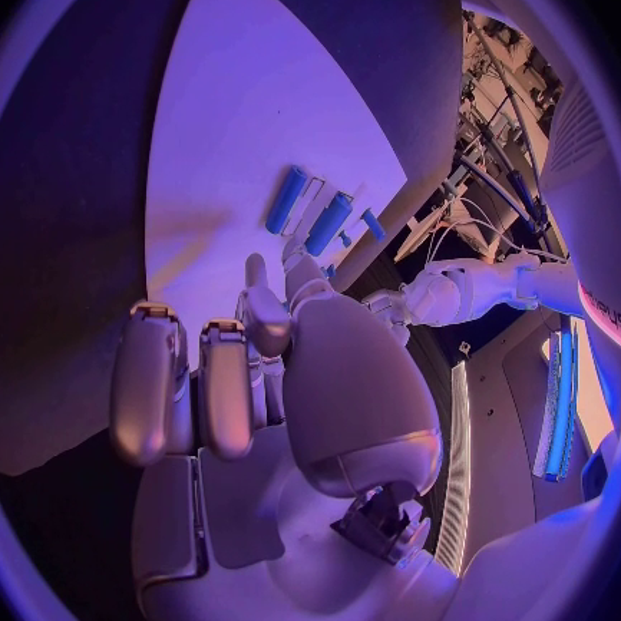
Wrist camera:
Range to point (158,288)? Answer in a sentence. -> Measured from the camera, point (158,288) is 12.1 cm away.
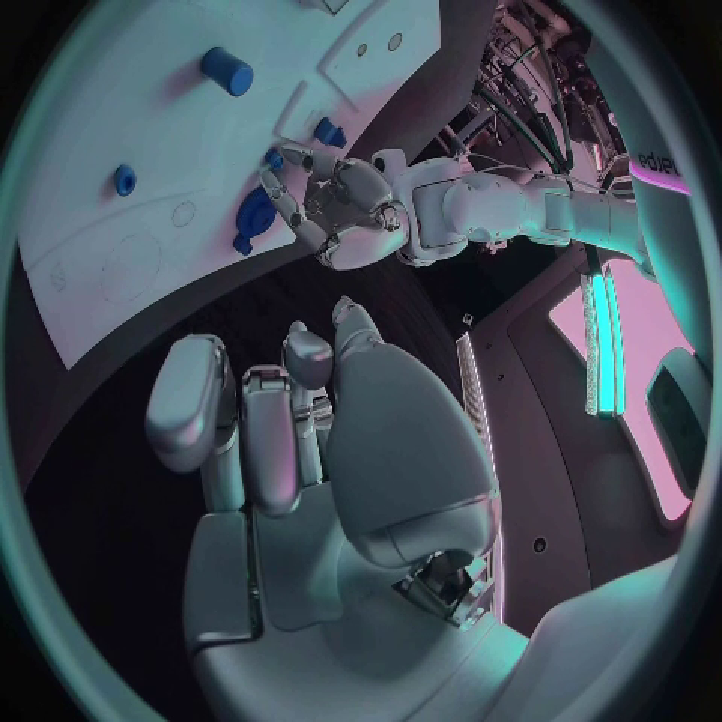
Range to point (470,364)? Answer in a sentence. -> Measured from the camera, point (470,364) is 245.9 cm away.
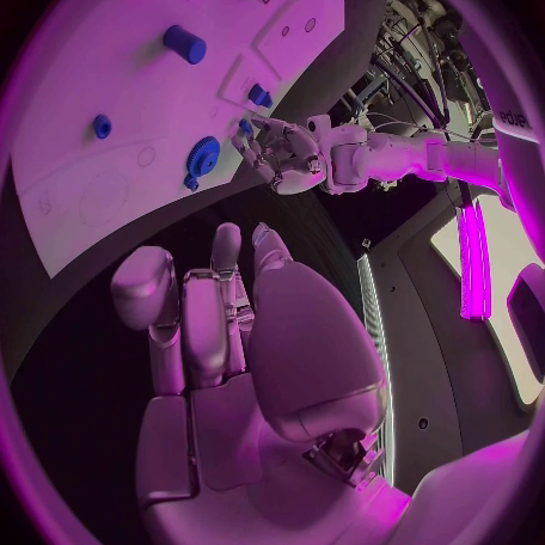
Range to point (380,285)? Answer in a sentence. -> Measured from the camera, point (380,285) is 214.3 cm away.
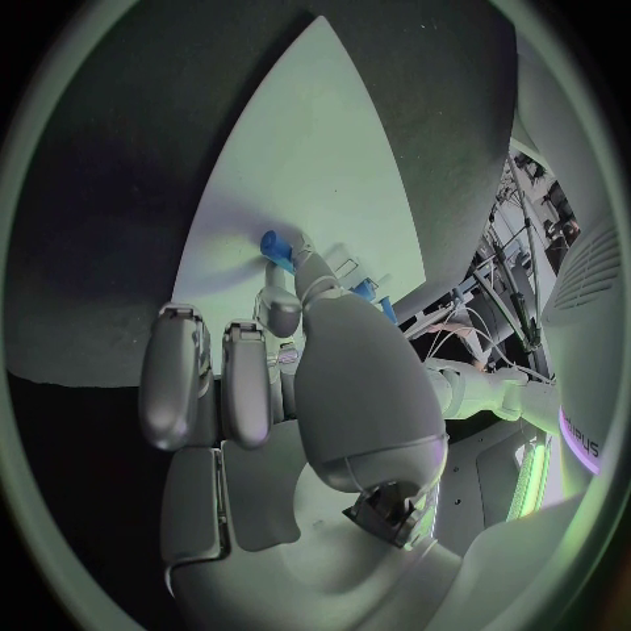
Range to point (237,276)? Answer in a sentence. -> Measured from the camera, point (237,276) is 12.9 cm away.
